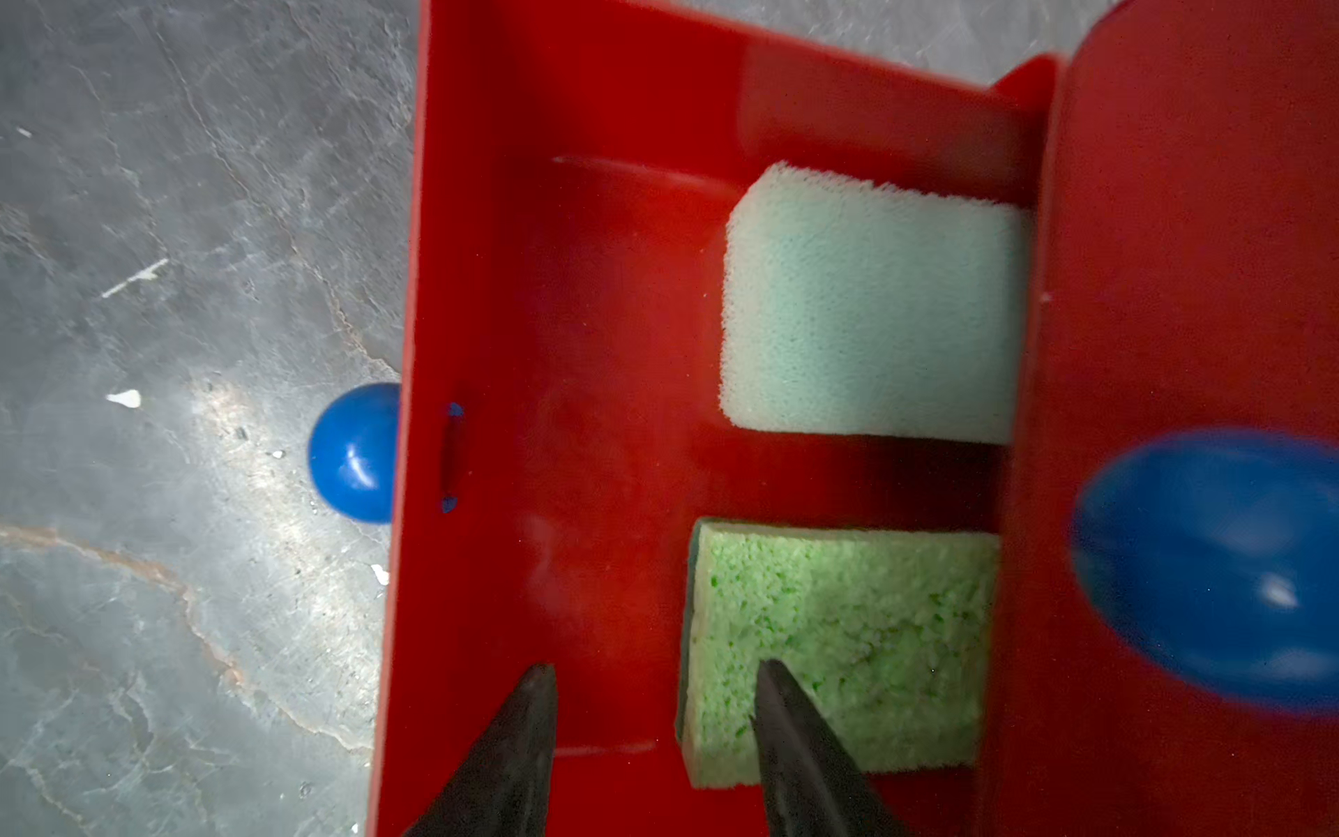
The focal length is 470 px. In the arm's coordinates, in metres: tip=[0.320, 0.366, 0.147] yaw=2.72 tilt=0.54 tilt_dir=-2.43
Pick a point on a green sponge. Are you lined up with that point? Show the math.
Green sponge: at (869, 614)
Where the gripper would land: (613, 585)
Gap right in the image ≈ 0.076 m
Gap up in the image ≈ -0.005 m
Image right, in the arm's axes = (cos(yaw), sin(yaw)) = (cos(2.72), sin(2.72)) = (-0.912, 0.409)
Image up, in the arm's axes = (-sin(yaw), cos(yaw)) = (-0.409, -0.912)
Move = gap right · image right + gap up · image up = 0.076 · (-0.912, 0.409) + (-0.005) · (-0.409, -0.912) = (-0.067, 0.036) m
Target = tip + move = (0.320, 0.366) + (-0.067, 0.036) = (0.253, 0.402) m
Length of the move = √((-0.067)² + 0.036²) = 0.076 m
Lined up (within 0.02 m)? 0.076 ≥ 0.02, so no
